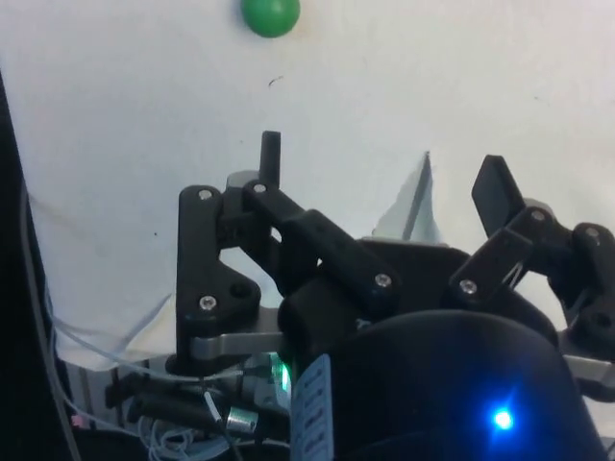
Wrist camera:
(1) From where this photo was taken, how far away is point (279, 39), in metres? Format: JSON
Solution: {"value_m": 0.476}
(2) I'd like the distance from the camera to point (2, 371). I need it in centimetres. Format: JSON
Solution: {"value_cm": 79.3}
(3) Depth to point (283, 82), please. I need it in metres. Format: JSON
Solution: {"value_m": 0.499}
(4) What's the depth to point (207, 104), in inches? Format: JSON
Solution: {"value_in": 20.2}
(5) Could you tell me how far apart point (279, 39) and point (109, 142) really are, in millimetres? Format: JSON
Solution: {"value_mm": 186}
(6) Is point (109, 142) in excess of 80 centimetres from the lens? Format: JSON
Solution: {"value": false}
